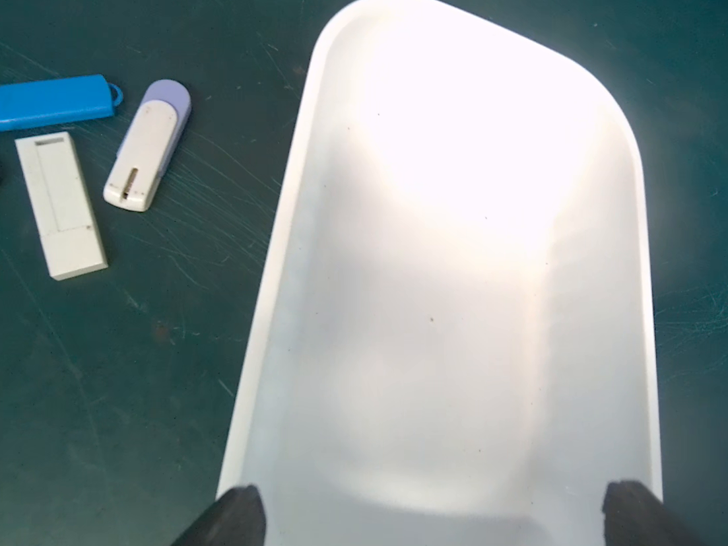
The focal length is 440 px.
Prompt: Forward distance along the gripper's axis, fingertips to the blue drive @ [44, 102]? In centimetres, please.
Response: Looks like 13.9 cm.

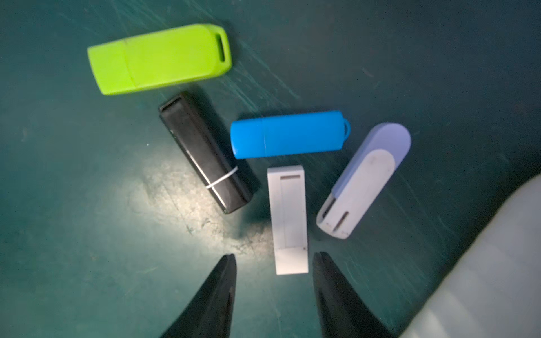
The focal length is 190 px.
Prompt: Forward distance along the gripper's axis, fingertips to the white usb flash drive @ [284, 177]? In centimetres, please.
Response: Looks like 1.6 cm.

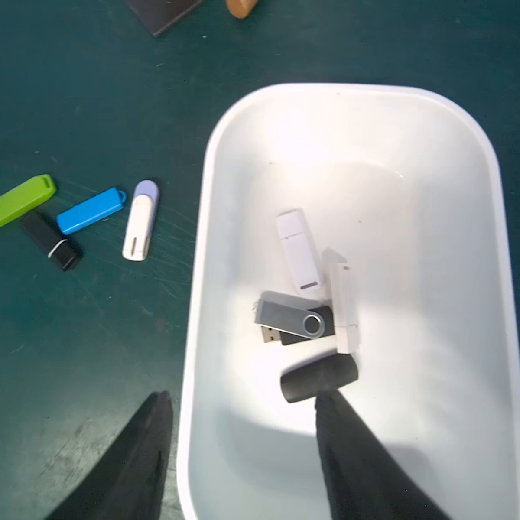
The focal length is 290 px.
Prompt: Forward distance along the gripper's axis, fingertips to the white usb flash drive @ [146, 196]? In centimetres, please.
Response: Looks like 16.6 cm.

